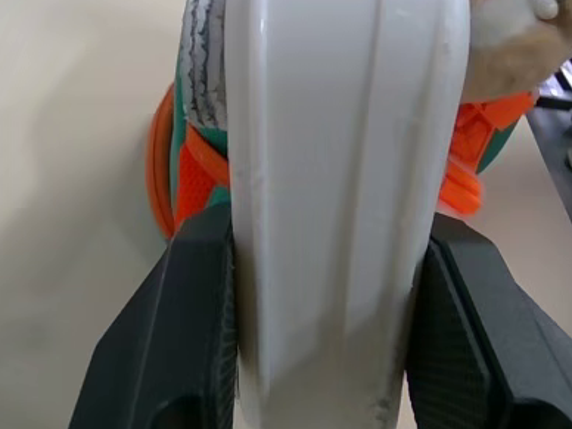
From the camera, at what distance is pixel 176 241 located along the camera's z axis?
77mm

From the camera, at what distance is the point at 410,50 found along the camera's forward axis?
0.065m

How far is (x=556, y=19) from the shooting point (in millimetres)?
178

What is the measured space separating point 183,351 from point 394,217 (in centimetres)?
2.8

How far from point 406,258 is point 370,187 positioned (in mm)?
10

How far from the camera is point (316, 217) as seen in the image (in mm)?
70

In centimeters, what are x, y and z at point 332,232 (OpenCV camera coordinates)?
(0.5, 0.2, 7.1)

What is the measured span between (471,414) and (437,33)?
1.63 inches

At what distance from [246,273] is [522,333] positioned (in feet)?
0.107

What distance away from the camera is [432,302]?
0.239 feet

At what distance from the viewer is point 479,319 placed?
6.4cm

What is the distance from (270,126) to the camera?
0.068 m

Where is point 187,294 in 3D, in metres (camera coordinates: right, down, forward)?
(-0.011, 0.009, 0.067)

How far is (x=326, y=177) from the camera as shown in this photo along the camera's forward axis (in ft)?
0.225

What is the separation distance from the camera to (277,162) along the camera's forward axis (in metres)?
0.069

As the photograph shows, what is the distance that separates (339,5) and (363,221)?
0.025 m

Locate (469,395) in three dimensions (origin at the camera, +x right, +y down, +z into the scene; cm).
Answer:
(1.9, 1.9, 6.3)
